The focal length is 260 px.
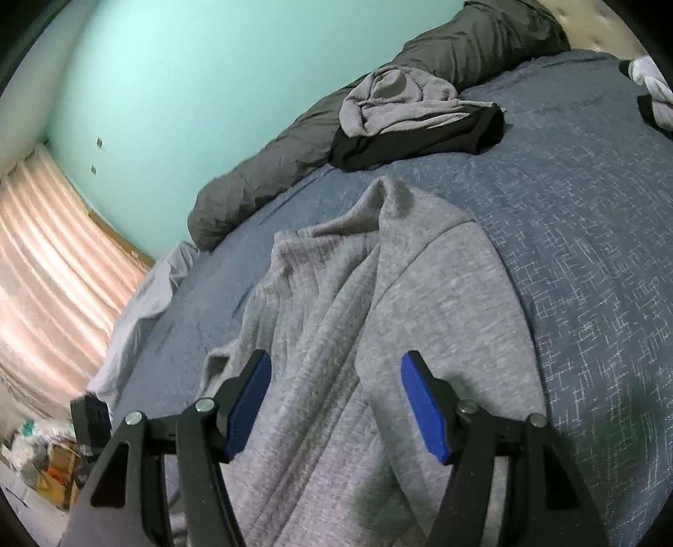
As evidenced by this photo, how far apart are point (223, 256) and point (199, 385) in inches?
23.82

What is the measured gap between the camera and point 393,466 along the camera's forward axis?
109 millimetres

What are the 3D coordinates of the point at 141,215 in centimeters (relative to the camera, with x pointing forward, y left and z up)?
(143.8, 141.9, 54.3)

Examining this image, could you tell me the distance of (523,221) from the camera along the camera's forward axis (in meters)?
0.193

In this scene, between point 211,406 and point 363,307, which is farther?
point 363,307

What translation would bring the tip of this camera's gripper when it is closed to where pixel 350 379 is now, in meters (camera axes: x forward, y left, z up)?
(0.062, -0.011, -0.033)

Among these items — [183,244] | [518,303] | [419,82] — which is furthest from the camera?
[183,244]

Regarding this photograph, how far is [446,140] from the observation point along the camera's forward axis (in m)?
0.377

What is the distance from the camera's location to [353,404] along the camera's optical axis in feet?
0.581

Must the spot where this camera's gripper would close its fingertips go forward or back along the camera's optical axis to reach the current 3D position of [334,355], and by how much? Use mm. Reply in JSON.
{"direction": "forward", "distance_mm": 71}

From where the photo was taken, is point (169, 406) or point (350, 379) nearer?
point (350, 379)

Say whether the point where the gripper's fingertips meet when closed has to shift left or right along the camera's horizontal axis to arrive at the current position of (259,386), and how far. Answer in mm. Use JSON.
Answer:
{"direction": "left", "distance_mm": 33}

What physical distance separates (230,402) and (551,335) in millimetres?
189

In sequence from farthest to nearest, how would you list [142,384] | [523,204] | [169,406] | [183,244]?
[183,244] → [142,384] → [169,406] → [523,204]

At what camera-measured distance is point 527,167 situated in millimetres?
224

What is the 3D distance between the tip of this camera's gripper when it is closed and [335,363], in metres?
0.071

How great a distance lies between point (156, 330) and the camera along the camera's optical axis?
939 mm

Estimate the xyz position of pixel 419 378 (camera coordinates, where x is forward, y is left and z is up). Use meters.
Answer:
(0.096, -0.034, -0.036)

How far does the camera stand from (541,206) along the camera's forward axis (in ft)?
0.601

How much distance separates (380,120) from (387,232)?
0.453m

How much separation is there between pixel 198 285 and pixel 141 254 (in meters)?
1.330

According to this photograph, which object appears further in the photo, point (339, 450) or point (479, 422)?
point (339, 450)

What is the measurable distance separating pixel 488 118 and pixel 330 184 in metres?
0.439

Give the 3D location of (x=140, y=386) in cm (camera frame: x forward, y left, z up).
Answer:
(64.4, 66.4, -33.2)

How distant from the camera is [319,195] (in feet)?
2.081

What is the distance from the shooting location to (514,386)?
0.349 ft

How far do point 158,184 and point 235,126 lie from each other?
2.300ft
